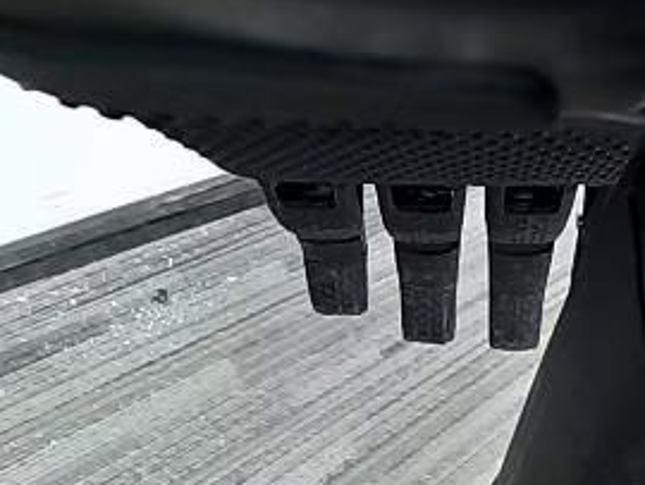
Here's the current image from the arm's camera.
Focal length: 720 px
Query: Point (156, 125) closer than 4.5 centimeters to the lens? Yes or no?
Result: no
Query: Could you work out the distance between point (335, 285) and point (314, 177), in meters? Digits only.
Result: 0.078
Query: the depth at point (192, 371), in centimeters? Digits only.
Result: 67.0
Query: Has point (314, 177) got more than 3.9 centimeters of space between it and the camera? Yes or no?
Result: yes
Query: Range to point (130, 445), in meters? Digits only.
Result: 0.632
